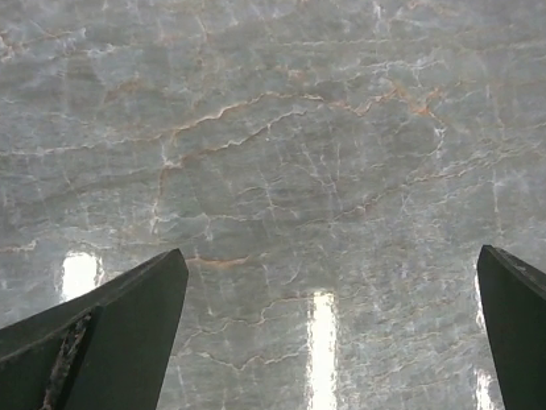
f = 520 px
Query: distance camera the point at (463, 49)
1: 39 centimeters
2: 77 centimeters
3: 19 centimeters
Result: 1
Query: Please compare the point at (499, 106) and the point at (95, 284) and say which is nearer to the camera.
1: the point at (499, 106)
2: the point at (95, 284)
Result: 2
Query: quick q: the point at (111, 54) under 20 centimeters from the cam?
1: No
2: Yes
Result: 1
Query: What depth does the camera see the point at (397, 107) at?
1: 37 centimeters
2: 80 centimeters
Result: 1
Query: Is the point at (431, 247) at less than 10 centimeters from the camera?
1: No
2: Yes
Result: 1
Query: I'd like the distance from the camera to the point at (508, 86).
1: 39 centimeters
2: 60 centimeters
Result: 1
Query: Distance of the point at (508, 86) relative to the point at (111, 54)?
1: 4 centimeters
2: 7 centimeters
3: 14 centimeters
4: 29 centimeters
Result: 4
